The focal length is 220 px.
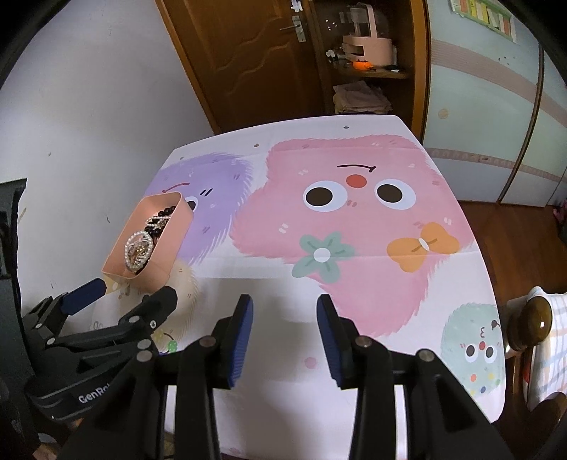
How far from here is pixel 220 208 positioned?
36.0cm

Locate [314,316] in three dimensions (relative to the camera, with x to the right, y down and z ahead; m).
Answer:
(0.034, 0.080, 0.228)

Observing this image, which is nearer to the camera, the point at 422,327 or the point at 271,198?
the point at 422,327

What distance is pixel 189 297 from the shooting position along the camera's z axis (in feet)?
0.900

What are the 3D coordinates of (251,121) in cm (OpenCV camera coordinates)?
(-24.1, -91.4, 142.1)

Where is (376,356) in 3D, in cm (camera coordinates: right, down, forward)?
(3.4, 4.2, 6.8)

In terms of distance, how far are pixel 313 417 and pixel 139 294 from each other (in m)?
0.313

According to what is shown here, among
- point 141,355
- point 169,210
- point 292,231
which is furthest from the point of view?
point 169,210

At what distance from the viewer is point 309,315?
0.756 feet

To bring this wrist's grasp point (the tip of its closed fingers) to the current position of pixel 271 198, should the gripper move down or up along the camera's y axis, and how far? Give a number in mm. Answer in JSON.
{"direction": "up", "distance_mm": 109}

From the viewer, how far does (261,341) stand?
0.224 meters

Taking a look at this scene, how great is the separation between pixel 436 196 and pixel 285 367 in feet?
1.079

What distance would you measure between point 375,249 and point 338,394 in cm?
17.7

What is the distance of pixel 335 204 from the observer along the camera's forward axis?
31.2 centimetres

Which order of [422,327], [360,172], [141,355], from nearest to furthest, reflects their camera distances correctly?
1. [141,355]
2. [422,327]
3. [360,172]

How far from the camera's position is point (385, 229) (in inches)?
10.63

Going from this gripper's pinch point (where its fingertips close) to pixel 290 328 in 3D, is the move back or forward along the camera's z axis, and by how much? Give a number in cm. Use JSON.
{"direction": "forward", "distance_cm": 9.7}

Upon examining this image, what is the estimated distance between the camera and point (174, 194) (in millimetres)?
352

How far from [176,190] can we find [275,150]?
0.236 meters

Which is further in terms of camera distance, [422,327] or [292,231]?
[292,231]

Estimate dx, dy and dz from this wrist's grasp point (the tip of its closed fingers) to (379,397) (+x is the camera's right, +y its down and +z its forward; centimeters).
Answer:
(2.8, 1.0, -8.1)

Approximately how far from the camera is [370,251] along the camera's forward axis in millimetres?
257

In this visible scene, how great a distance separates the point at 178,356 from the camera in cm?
7.2

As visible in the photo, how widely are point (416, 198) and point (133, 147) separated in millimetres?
1124

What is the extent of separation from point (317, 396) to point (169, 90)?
1519 mm

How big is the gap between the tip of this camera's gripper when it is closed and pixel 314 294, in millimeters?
121
